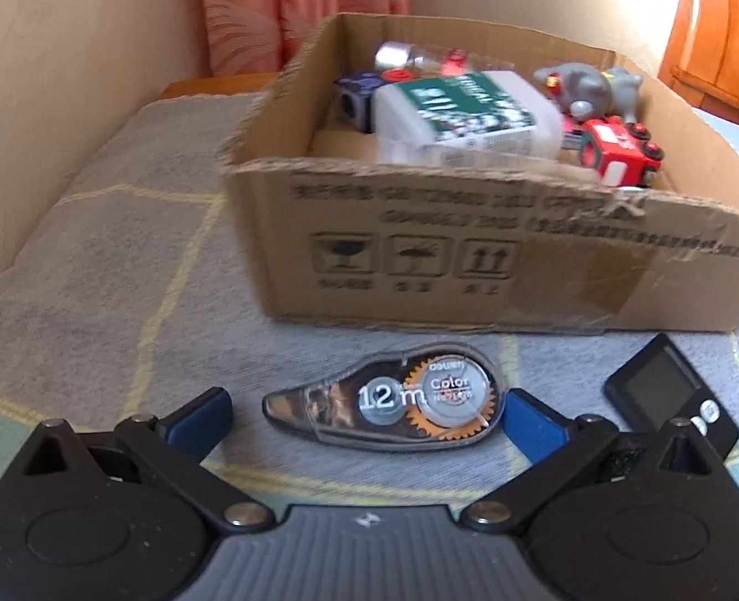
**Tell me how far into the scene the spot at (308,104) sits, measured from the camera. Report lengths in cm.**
20.8 centimetres.

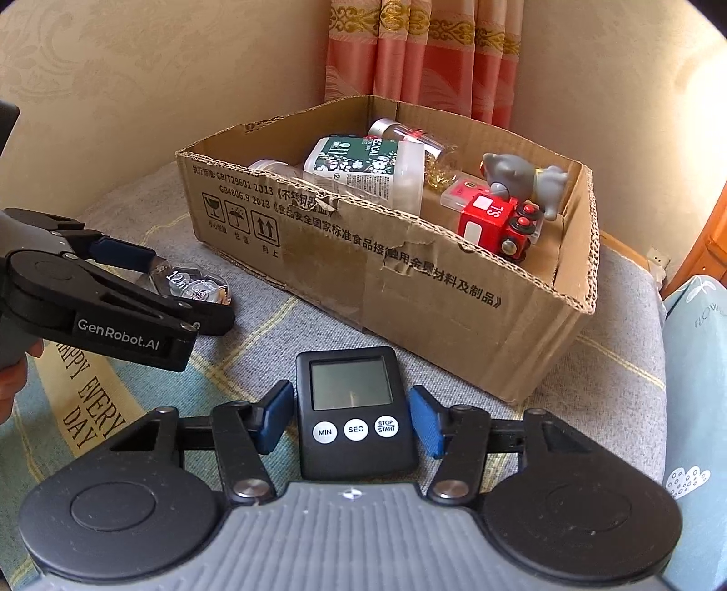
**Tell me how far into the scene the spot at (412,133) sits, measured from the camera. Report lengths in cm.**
27.3 centimetres.

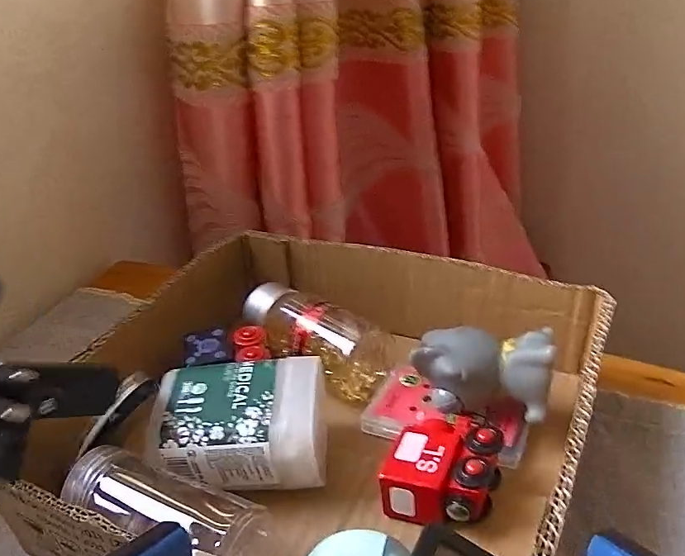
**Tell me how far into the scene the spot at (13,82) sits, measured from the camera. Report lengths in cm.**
44.2 centimetres.

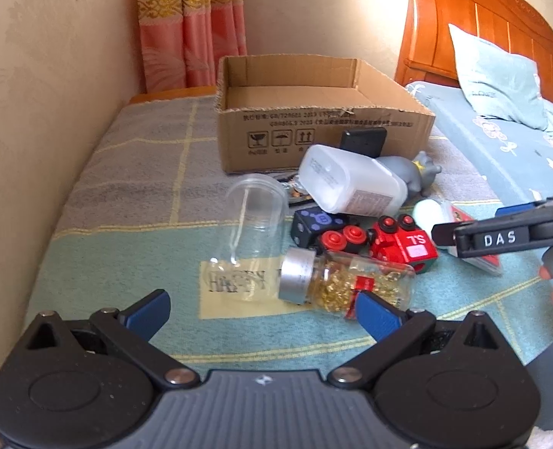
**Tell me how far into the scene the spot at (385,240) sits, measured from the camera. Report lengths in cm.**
22.1 centimetres.

